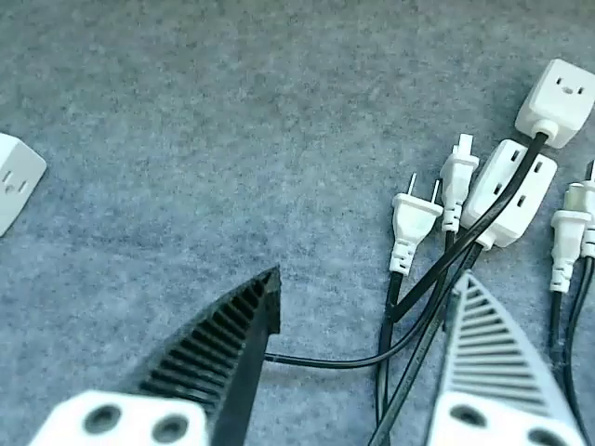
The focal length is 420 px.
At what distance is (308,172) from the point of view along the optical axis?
236mm

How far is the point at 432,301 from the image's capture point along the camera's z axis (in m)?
0.201

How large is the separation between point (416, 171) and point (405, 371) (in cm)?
10.8

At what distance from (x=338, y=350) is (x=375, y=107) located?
14.5cm

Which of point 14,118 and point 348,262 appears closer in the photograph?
point 348,262

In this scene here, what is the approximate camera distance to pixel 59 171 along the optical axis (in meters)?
0.237

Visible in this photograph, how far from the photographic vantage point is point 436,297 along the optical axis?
20.2 cm

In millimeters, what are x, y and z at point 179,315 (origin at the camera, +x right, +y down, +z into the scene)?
(-56, 44, 203)

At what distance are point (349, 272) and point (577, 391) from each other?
11.5 cm

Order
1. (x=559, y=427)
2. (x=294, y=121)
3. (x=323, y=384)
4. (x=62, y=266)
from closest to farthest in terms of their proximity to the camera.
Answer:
(x=559, y=427)
(x=323, y=384)
(x=62, y=266)
(x=294, y=121)

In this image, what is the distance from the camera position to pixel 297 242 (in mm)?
218

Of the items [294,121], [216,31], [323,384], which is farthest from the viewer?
[216,31]

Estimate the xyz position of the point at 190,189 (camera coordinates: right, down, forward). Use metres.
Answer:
(-0.059, -0.019, 0.231)

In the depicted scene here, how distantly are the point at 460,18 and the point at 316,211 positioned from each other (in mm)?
177

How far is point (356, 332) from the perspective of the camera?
20.0 centimetres

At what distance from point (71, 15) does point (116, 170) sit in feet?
0.442

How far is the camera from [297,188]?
0.232m

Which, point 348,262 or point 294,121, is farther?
point 294,121

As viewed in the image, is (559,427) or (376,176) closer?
(559,427)

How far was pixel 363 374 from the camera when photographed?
0.192 m

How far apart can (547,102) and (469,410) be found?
0.201 metres

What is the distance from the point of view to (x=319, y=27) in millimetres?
281

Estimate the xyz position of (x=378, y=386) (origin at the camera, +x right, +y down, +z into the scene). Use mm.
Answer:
(37, 73, 189)
